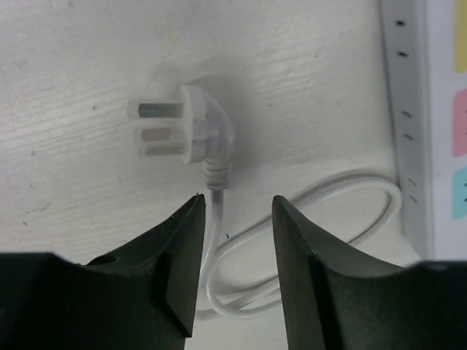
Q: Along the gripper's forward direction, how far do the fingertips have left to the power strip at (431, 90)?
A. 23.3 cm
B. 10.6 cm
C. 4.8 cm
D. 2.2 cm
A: D
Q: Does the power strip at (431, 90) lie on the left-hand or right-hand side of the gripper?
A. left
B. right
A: B
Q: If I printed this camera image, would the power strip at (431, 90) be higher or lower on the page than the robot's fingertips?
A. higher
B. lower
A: A
